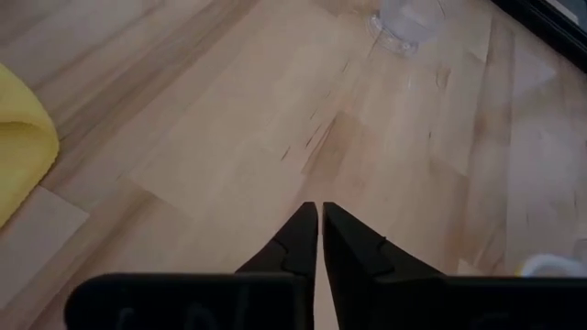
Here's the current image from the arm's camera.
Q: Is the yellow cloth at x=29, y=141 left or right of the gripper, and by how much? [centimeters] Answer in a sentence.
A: Measured sideways from the fingers, the position of the yellow cloth at x=29, y=141 is 14.3 cm left.
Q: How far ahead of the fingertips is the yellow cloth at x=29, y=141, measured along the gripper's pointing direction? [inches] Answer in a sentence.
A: The axial distance from the jaws to the yellow cloth at x=29, y=141 is 1.8 in.
